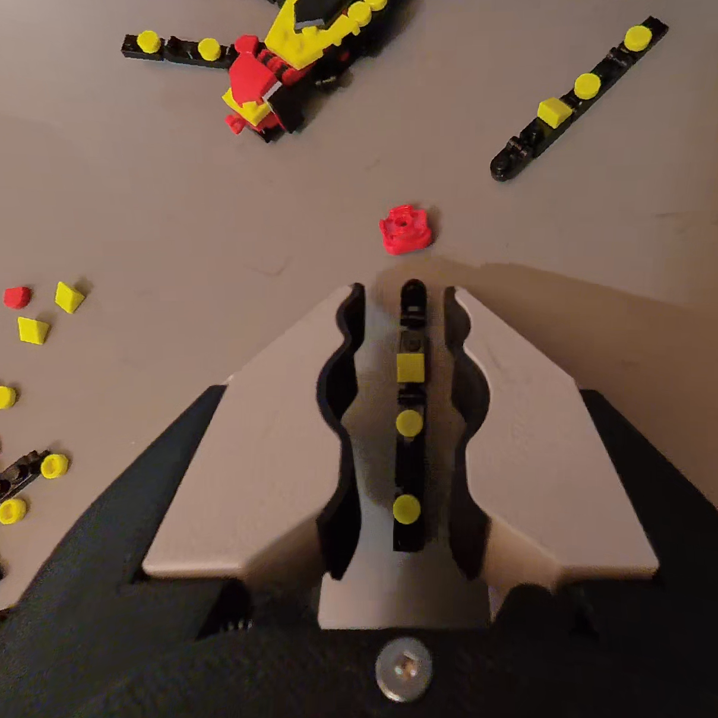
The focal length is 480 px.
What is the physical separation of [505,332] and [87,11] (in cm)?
23.8

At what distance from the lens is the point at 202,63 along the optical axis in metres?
0.193

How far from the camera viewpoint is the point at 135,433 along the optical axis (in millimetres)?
173

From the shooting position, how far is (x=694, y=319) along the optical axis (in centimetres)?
13.1

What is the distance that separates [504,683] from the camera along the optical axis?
0.160 feet

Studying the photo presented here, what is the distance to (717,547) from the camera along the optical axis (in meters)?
0.062

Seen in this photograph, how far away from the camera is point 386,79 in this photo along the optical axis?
175mm

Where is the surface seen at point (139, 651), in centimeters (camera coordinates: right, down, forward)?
(-2.4, 3.3, 6.0)

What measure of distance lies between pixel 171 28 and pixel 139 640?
0.756 feet

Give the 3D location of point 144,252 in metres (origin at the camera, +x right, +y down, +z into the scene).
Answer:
(-0.077, -0.040, 0.187)

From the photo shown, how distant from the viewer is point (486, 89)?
6.44 inches

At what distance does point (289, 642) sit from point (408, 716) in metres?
0.014

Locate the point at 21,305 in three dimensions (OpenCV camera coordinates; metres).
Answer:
(-0.122, -0.021, 0.193)

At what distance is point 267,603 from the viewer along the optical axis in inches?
2.59

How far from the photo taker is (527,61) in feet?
0.529

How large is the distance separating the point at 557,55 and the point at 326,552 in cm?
17.8
